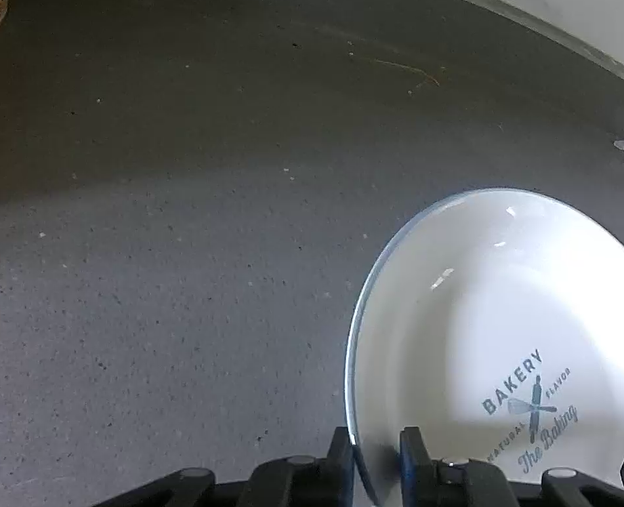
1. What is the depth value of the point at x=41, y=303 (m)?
0.163 m.
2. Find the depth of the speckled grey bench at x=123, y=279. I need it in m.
0.174 m.
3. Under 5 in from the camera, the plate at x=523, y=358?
No.
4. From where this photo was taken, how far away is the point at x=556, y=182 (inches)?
10.0 in.
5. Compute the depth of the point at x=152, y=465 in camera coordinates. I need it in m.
0.148 m.
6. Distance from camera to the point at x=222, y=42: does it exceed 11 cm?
Yes.
